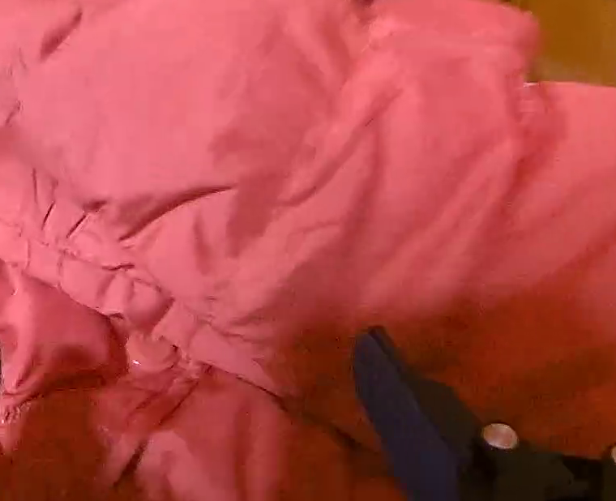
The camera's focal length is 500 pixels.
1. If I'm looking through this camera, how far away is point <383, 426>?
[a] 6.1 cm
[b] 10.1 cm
[b] 10.1 cm
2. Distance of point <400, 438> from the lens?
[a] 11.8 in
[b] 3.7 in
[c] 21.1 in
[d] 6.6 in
[b] 3.7 in
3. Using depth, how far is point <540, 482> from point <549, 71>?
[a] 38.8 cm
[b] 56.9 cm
[a] 38.8 cm
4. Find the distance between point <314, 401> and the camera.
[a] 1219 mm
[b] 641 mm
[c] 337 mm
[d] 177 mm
[d] 177 mm
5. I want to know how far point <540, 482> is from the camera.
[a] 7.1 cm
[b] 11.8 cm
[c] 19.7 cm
[a] 7.1 cm
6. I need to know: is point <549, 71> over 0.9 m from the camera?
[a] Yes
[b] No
[b] No
